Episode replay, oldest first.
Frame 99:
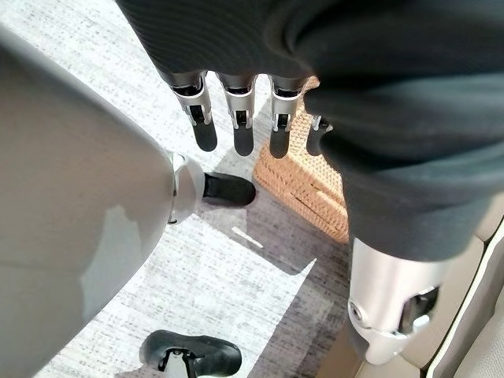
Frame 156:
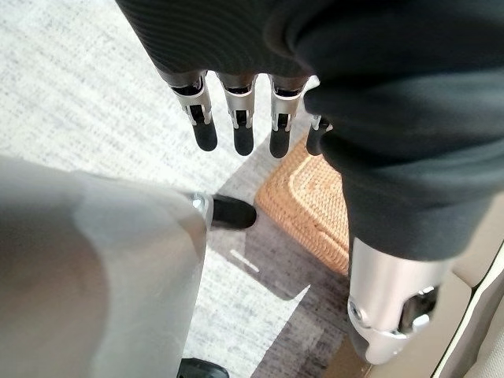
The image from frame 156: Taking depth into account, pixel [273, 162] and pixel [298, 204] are 27.8 cm apart.
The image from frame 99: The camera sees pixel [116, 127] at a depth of 12.8 cm.
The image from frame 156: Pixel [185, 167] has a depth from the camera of 53.8 cm.
